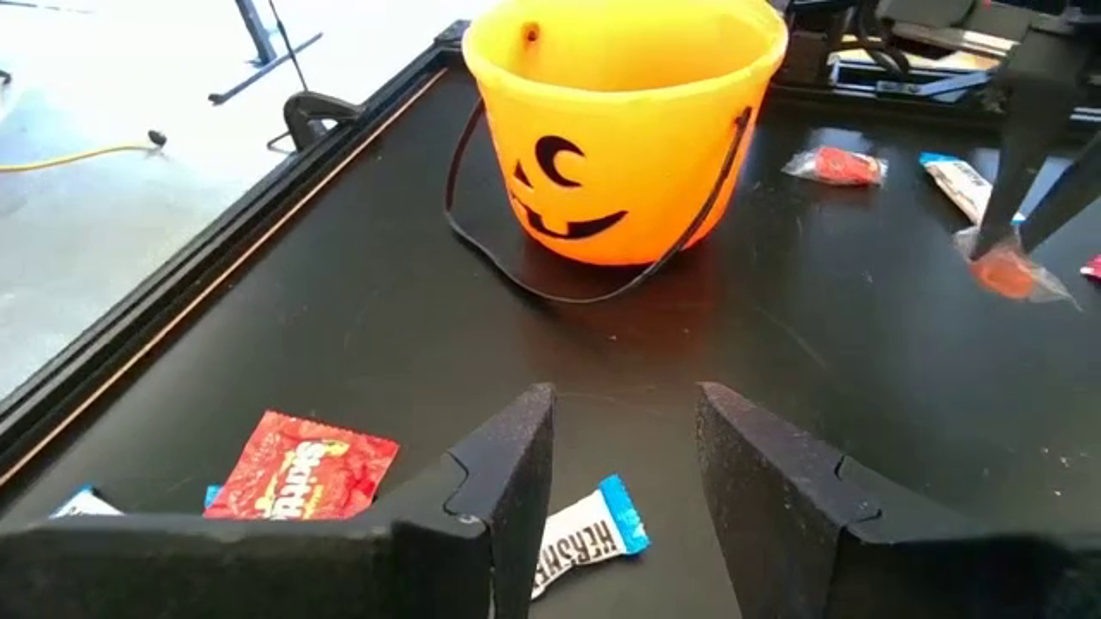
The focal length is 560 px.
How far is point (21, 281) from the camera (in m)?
1.721
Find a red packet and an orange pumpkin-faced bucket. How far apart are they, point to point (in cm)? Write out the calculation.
Red packet: at (312, 466), depth ~ 27.4 cm
Orange pumpkin-faced bucket: at (625, 79), depth ~ 39.9 cm
Difference across the image ~ 29.8 cm
Depth difference = 39.9 - 27.4 = 12.5 cm
Total distance = sqrt(difference across the image**2 + depth difference**2) = sqrt(29.8**2 + 12.5**2) = 32.3 cm
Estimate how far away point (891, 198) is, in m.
0.405
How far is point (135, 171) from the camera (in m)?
2.093
